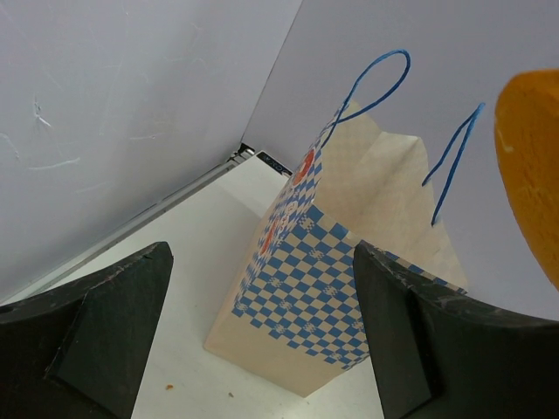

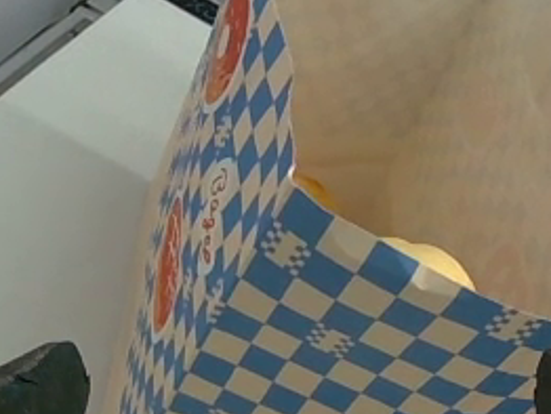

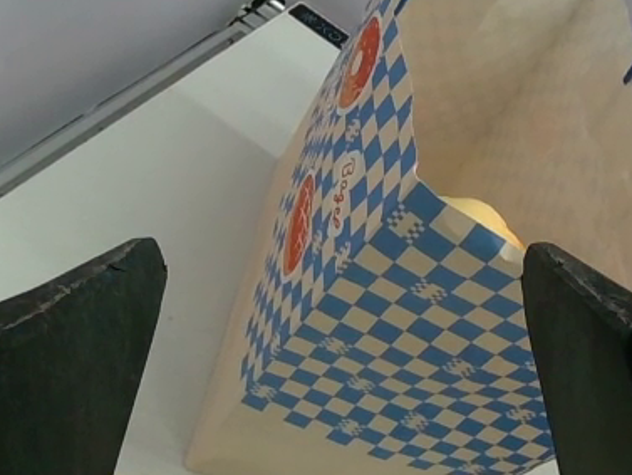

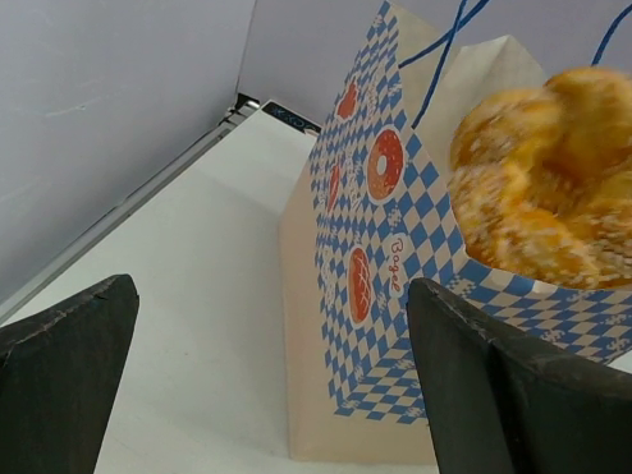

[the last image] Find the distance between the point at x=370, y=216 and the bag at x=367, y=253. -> Around 0.025 metres, point to point.
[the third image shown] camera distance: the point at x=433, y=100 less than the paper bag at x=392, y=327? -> No.
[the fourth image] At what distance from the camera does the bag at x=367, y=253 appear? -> Its depth is about 0.327 metres.
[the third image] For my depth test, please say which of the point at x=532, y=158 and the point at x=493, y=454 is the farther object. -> The point at x=532, y=158, I'd say.
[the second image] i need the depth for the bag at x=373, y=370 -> 0.233 metres from the camera.
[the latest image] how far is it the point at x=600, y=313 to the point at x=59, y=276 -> It comes to 0.442 metres.
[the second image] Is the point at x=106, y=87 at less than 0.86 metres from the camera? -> Yes.
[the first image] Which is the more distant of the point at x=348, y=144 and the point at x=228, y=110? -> The point at x=228, y=110 sits farther back.
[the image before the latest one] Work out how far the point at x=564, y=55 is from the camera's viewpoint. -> That's 0.412 metres.
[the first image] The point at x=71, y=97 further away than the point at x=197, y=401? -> No.
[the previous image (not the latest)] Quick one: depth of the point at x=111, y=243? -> It's 0.481 metres away.
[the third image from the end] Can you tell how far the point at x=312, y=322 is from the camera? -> I'd estimate 0.223 metres.
